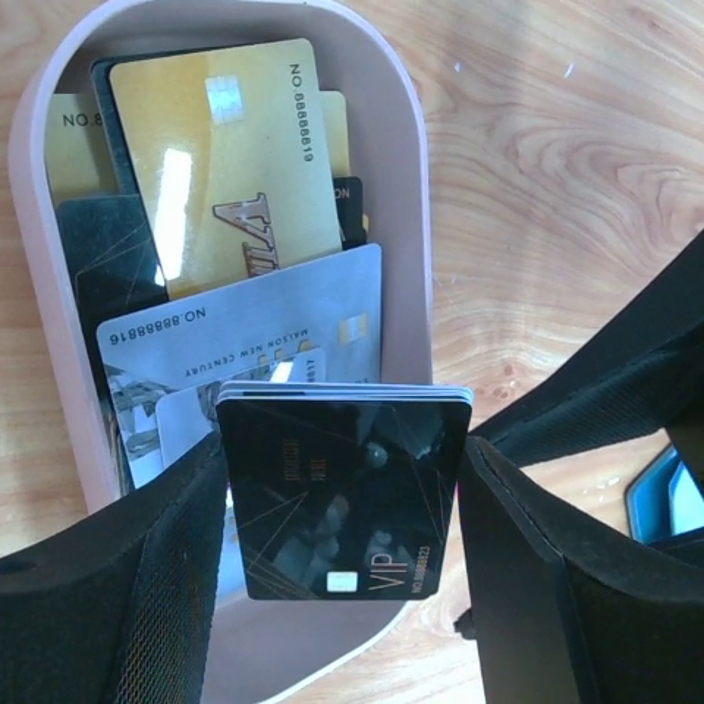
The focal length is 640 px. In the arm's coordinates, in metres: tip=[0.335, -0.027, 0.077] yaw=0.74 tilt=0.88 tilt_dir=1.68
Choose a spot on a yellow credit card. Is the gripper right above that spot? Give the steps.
Yellow credit card: at (220, 109)
Where the gripper would land: (351, 437)
Gap right in the image ≈ -0.016 m
Gap up in the image ≈ 0.076 m
Image right, in the arm's axes = (cos(yaw), sin(yaw)) = (cos(0.74), sin(0.74)) = (0.738, 0.674)
Image up, in the arm's axes = (-sin(yaw), cos(yaw)) = (-0.674, 0.738)
Move = gap right × image right + gap up × image up = -0.016 × (0.738, 0.674) + 0.076 × (-0.674, 0.738) = (-0.063, 0.045) m
Target = tip + move = (0.335, -0.027) + (-0.063, 0.045) = (0.272, 0.018) m
Distance to move = √((-0.063)² + 0.045²) = 0.077 m
Lined up (within 0.02 m)? 0.077 ≥ 0.02, so no
